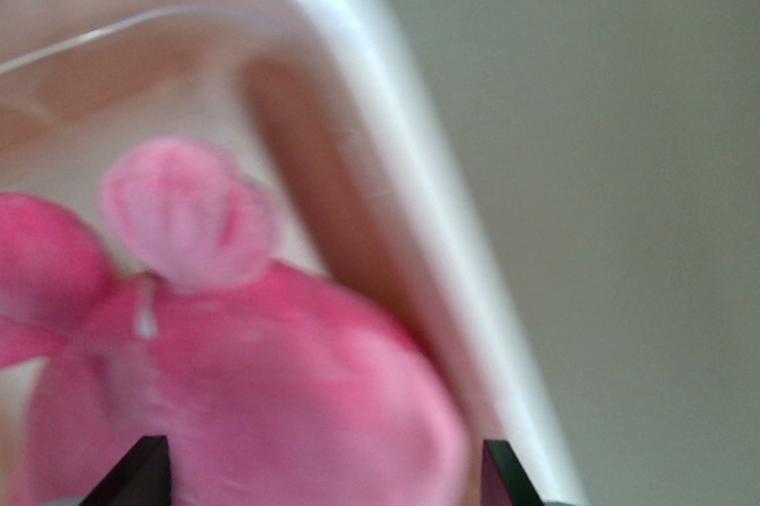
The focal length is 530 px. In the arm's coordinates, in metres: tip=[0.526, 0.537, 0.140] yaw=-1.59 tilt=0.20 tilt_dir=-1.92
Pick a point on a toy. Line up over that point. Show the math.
Toy: at (306, 416)
Going straight down, the gripper lands at: (329, 447)
Error right in the picture ≈ -0.007 m
Error up in the picture ≈ 0.010 m
Picture right, in the arm's axes = (cos(yaw), sin(yaw)) = (cos(-1.59), sin(-1.59)) = (-0.019, -1.000)
Picture up, in the arm's axes = (-sin(yaw), cos(yaw)) = (1.000, -0.019)
Move = error right · picture right + error up · picture up = -0.007 · (-0.019, -1.000) + 0.010 · (1.000, -0.019) = (0.010, 0.007) m
Goal = tip + move = (0.526, 0.537) + (0.010, 0.007) = (0.536, 0.544) m
Length of the move = √(0.010² + 0.007²) = 0.012 m
Lined up before the move (within 0.02 m)? 0.012 < 0.02, so yes
